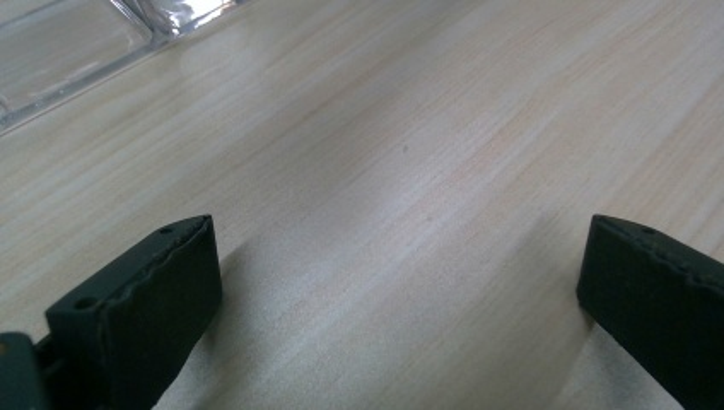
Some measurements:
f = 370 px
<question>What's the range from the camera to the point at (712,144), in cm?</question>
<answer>about 11.7 cm</answer>
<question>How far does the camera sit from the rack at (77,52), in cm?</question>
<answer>about 13.3 cm</answer>
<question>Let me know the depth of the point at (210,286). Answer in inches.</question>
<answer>about 3.1 in</answer>
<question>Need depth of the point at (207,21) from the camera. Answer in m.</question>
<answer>about 0.141 m</answer>
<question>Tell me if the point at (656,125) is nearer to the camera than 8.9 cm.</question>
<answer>no</answer>
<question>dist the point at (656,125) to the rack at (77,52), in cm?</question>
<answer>about 20.2 cm</answer>
